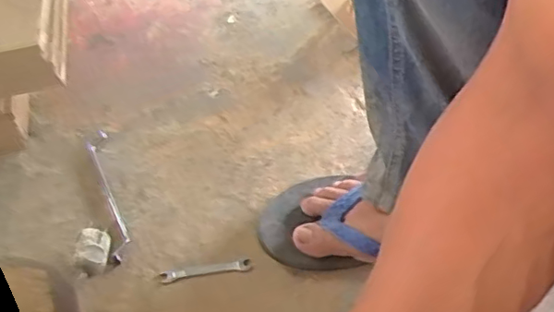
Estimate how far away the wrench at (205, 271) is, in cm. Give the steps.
Opposite edges: (159, 278), (251, 264)
True span across the line of sight ≈ 9.9 cm
Apparent span = sqrt((251 - 159)^2 + (278 - 264)^2) = 93 px
Focal length ≈ 560 px
Distance = focal length * true span / apparent span = 560 * 9.9 / 93 = 59.6 cm
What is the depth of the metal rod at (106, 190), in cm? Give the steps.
Opposite edges: (96, 132), (121, 260)
True span across the line of sight ≈ 15.2 cm
Apparent span = sqrt((121 - 96)^2 + (260 - 132)^2) = 130 px
Distance = focal length * true span / apparent span = 560 * 15.2 / 130 = 65.5 cm
